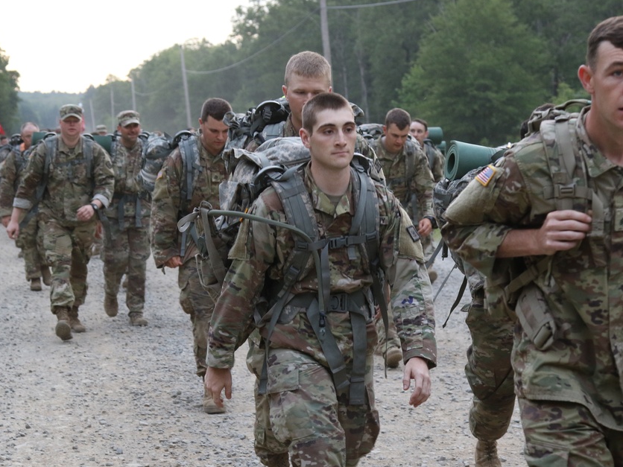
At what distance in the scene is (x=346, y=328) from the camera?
4420 millimetres

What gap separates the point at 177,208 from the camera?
25.4 ft

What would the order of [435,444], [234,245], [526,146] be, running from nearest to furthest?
[526,146], [234,245], [435,444]

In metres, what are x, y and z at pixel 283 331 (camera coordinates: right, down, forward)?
(-0.12, 0.43, 4.38)

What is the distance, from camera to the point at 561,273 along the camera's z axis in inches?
142

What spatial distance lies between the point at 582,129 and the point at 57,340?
8.00 m

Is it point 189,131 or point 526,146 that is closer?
point 526,146

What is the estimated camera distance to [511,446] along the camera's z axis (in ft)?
21.0

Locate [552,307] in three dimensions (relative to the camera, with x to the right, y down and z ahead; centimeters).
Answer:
(88, 27, 365)

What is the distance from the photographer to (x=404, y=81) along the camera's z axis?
1918 inches

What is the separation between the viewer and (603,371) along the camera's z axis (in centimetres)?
354

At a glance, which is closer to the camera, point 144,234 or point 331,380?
point 331,380

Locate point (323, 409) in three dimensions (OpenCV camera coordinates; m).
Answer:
(0.05, 0.74, 4.18)

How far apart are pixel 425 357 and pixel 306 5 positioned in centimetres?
7209

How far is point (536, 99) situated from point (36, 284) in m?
31.6

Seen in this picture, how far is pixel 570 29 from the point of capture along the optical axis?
4461 centimetres

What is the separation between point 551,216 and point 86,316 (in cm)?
922

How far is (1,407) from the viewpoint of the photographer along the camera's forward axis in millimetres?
7830

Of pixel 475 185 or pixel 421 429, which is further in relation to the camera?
pixel 421 429

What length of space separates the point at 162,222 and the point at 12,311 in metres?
5.63

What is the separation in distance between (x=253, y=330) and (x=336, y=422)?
66cm

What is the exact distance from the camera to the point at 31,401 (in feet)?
26.3

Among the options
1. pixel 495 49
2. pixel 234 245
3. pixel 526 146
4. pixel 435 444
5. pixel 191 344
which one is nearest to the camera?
pixel 526 146
